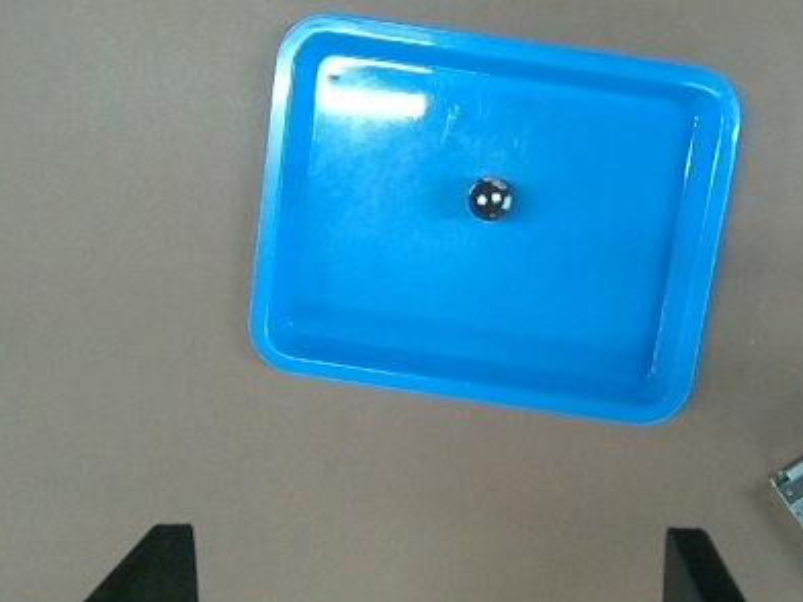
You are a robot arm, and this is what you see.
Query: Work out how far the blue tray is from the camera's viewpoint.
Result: Roughly 61.5 cm.
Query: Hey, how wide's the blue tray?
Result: Probably around 33.3 cm.
